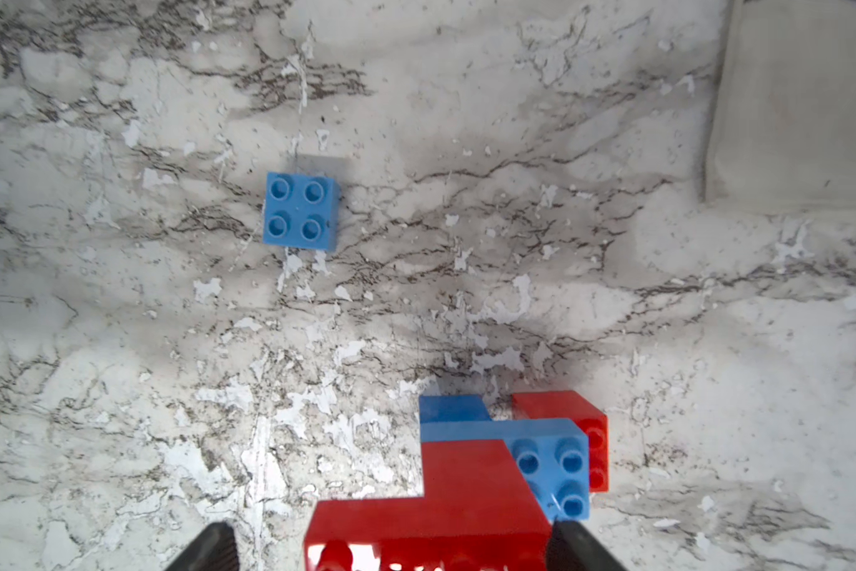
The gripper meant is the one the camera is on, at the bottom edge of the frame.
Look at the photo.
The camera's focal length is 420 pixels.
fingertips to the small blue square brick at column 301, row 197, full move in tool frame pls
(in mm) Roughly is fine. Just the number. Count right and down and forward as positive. [-40, -44, 137]
